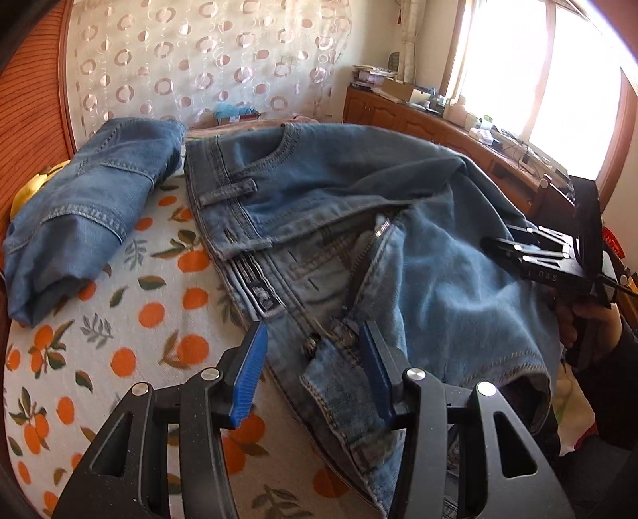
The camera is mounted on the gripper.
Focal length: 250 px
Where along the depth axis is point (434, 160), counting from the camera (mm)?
The depth is 214 mm.
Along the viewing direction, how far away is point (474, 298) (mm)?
150 mm from the camera.
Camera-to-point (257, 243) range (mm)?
Around 173 mm.
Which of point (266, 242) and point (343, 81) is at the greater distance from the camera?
It's point (343, 81).
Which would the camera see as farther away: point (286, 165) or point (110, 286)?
Probably point (286, 165).
